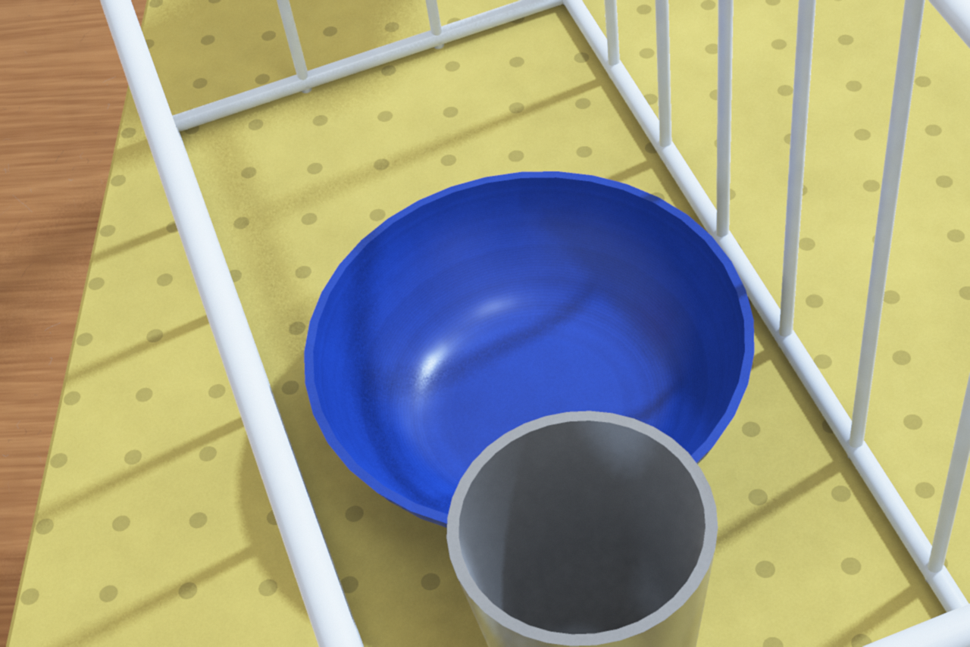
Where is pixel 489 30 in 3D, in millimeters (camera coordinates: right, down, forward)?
(2, -124, 684)

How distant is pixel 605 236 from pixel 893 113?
0.571 ft

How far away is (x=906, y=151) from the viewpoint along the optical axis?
0.617 m

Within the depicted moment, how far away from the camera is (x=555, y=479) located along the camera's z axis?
1.438 feet

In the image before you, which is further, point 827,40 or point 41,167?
point 41,167

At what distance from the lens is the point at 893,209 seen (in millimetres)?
438

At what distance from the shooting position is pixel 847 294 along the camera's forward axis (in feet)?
1.897

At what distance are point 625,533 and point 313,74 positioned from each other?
290mm

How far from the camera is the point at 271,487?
0.302m

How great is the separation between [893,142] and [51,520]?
1.018 feet

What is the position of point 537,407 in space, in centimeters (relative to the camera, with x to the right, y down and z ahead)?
(1.8, 2.9, 55.7)

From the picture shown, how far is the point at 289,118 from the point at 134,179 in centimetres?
6.7

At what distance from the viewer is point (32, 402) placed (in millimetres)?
1496

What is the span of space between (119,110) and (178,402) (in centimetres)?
120.7

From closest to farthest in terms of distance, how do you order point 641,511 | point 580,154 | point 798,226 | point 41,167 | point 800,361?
point 641,511 < point 798,226 < point 800,361 < point 580,154 < point 41,167

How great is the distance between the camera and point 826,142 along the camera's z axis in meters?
0.624

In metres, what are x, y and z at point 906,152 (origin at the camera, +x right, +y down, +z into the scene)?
(0.161, -0.065, 0.617)

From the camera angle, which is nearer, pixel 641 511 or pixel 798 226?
pixel 641 511

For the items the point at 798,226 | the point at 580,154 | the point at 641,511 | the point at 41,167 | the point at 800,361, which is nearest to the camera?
the point at 641,511

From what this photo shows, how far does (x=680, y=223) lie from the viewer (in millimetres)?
551

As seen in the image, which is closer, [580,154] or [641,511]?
[641,511]

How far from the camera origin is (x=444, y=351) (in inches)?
22.61

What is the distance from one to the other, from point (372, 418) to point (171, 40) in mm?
241
